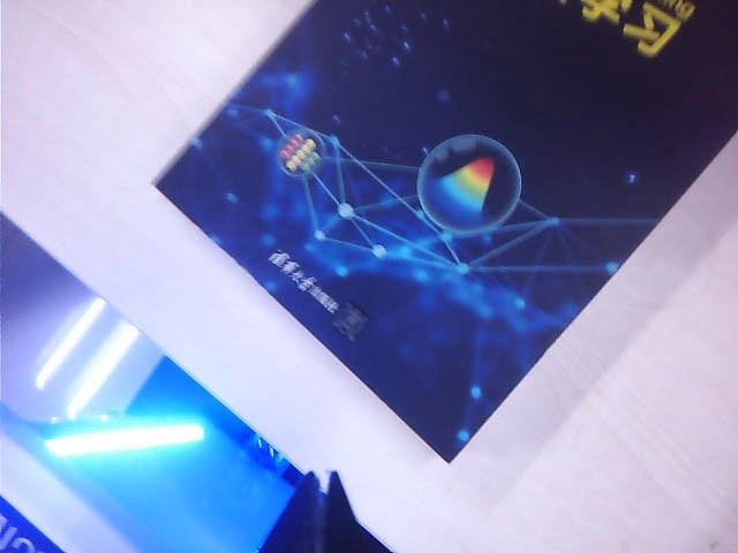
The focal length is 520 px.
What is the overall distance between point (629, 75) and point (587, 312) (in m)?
0.114

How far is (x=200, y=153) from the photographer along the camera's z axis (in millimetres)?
274

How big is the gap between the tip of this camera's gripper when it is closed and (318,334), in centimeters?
15.9

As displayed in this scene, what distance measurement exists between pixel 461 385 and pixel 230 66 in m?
0.217

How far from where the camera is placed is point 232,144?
0.272 metres

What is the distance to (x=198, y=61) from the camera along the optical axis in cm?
30.3

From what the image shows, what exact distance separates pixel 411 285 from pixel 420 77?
0.104m

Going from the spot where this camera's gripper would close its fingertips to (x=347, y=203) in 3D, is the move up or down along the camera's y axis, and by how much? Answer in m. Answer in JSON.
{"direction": "up", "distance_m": 0.073}

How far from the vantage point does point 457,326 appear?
0.807ft

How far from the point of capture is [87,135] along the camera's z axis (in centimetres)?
30.0

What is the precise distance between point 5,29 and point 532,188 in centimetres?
32.7

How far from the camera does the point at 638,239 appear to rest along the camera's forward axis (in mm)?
240

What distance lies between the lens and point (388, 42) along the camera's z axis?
0.267m

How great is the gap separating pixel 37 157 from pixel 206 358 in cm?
15.5

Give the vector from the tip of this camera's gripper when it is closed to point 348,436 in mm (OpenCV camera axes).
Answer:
(-4, 43, 164)

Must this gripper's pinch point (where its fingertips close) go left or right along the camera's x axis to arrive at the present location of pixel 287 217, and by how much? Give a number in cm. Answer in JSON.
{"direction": "left", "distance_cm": 3.5}

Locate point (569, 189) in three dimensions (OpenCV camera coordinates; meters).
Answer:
(0.091, -0.040, 0.247)

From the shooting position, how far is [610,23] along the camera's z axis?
0.252 metres

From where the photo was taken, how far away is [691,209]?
0.254 m

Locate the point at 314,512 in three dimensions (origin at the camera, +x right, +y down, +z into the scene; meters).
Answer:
(-0.010, 0.037, 0.082)

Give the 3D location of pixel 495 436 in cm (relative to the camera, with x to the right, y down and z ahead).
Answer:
(5.7, 7.7, 25.1)

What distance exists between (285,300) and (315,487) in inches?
6.88
